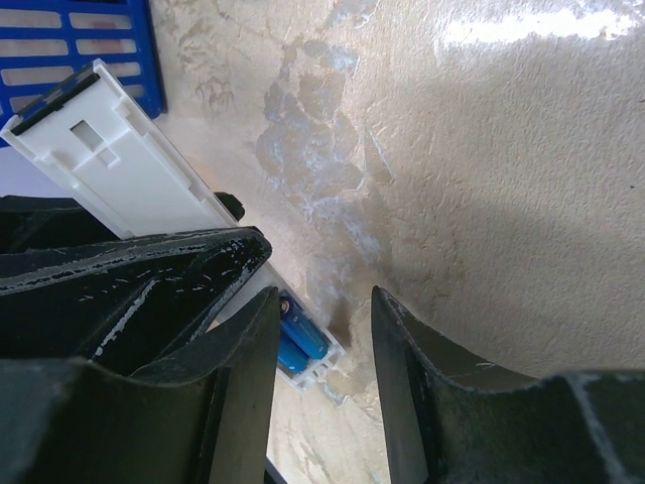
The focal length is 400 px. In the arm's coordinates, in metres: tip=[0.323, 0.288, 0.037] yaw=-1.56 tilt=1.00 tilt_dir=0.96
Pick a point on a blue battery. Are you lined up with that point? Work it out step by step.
Blue battery: at (296, 325)
Going straight down, the gripper lands at: (376, 277)
Gap right in the picture ≈ -0.011 m
Gap up in the picture ≈ -0.016 m
Picture right, in the arm's axes = (cos(yaw), sin(yaw)) = (cos(-1.56), sin(-1.56)) = (0.011, -1.000)
Picture up, in the arm's axes = (-sin(yaw), cos(yaw)) = (1.000, 0.011)
Move = gap right * picture right + gap up * picture up = -0.011 * (0.011, -1.000) + (-0.016) * (1.000, 0.011) = (-0.016, 0.011) m
New position = tip + move = (0.323, 0.288) + (-0.016, 0.011) = (0.307, 0.299) m
Length of the move = sqrt((-0.016)^2 + 0.011^2) = 0.019 m
Lined up (within 0.02 m)? 0.019 < 0.02, so yes
